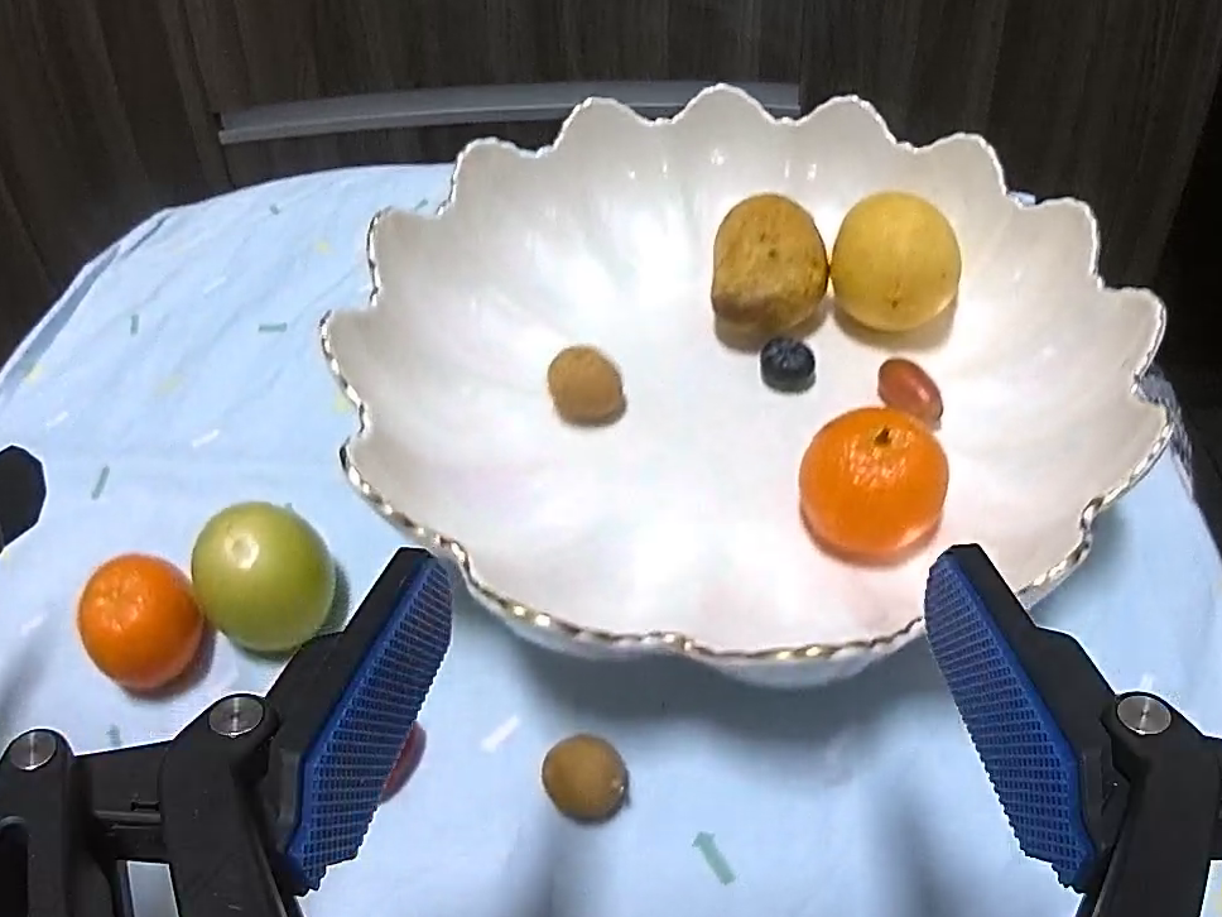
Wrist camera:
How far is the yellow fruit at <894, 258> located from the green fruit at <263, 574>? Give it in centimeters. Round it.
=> ~24 centimeters
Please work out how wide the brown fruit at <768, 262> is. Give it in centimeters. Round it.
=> ~5 centimeters
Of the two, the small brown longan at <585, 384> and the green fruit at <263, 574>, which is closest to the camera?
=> the green fruit
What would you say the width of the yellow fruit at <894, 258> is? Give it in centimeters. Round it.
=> ~5 centimeters
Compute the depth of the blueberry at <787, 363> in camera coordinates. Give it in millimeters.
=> ~290 millimeters
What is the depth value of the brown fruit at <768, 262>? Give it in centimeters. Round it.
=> ~30 centimeters
